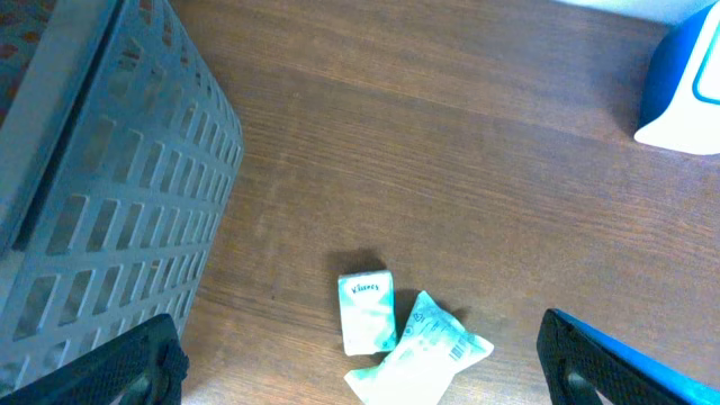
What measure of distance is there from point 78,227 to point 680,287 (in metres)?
0.517

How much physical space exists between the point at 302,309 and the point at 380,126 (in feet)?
0.699

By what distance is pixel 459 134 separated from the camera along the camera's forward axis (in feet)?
1.307

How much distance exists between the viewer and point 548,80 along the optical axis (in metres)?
0.403

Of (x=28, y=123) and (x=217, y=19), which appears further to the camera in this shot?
(x=217, y=19)

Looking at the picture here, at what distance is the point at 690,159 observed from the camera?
39.2 cm

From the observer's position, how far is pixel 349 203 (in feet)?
1.287

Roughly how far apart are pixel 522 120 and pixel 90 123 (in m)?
0.386

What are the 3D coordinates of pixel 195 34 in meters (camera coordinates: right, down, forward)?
(-0.189, -0.193, 0.414)

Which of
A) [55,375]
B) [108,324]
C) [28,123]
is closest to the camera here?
[55,375]

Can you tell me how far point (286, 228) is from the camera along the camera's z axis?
390mm

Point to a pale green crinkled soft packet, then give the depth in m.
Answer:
(422, 354), 0.351 m

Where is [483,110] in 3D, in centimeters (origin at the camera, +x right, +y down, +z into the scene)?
(13.5, -10.2, 40.1)

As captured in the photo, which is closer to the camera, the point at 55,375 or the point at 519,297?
the point at 55,375

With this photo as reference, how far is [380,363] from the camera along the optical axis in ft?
1.216

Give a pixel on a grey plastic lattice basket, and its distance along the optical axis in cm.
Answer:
(101, 192), 17.8 cm

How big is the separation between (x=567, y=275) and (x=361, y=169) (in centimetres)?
24.4

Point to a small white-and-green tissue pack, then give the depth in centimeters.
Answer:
[368, 313], 34.9 centimeters

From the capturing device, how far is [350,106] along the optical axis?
40.3 centimetres

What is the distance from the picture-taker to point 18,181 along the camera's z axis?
0.436ft
